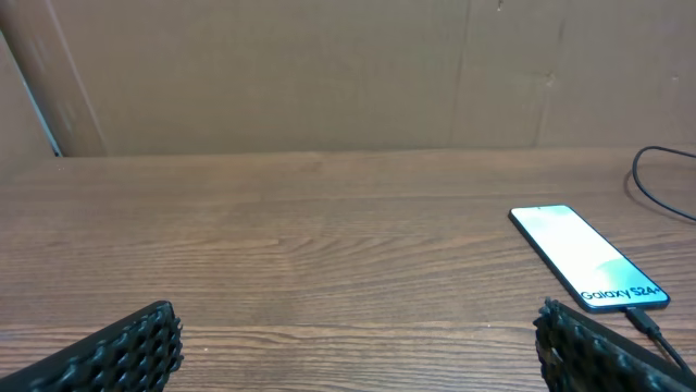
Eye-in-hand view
1. What direction, left or right, puts the gripper in line with the phone?
right
2. tcp to the phone along the approach axis, how far
(in mm)
187 mm
